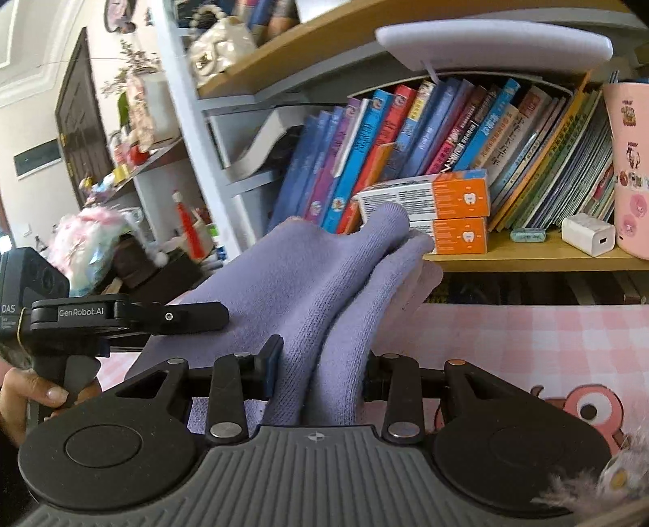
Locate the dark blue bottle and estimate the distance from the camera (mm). I can't find the dark blue bottle in this picture.
